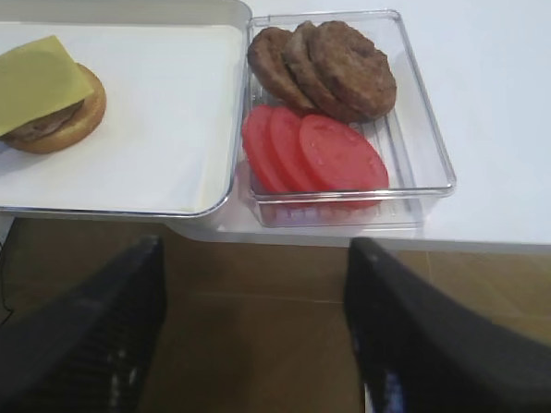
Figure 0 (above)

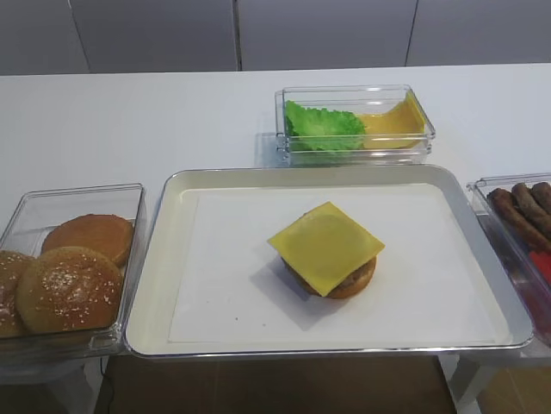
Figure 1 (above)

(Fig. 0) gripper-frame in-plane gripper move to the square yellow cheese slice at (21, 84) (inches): 7 left and 0 up
